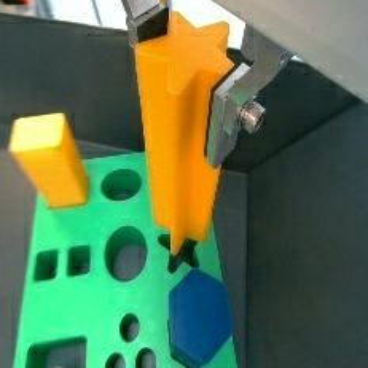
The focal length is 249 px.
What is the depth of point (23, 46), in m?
0.359
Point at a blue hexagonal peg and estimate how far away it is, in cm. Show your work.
Pixel: (201, 314)
Endpoints: (169, 317), (230, 317)
Apparent size = 230 - 169 = 61 px
True size ≈ 4.4 cm
Distance from the camera = focal length × true size / apparent size = 249 × 4.4 / 61 = 18.0 cm
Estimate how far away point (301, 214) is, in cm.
30.7
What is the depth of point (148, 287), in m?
0.287
